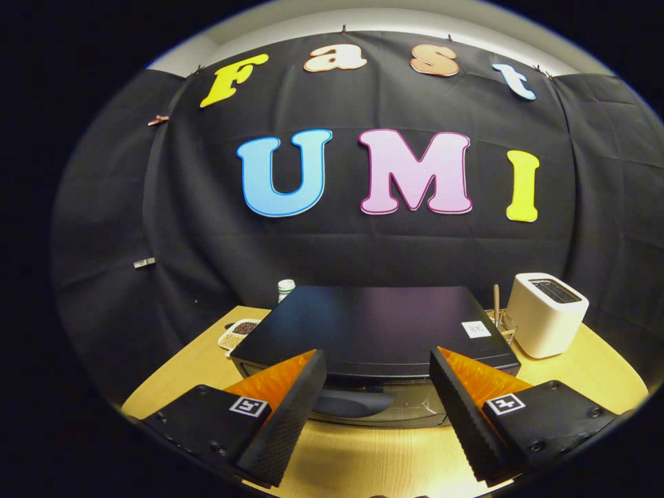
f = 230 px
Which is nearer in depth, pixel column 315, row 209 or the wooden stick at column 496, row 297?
The wooden stick at column 496, row 297.
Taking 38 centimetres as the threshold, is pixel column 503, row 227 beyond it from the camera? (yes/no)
Yes.
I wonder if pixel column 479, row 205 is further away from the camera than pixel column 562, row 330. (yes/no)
Yes.
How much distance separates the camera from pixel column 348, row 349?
About 23 centimetres.
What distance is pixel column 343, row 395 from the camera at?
About 18 centimetres.
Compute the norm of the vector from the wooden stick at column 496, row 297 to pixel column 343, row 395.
About 44 centimetres.
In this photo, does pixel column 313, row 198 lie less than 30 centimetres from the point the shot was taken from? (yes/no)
No.
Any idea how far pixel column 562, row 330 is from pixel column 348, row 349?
About 44 centimetres.
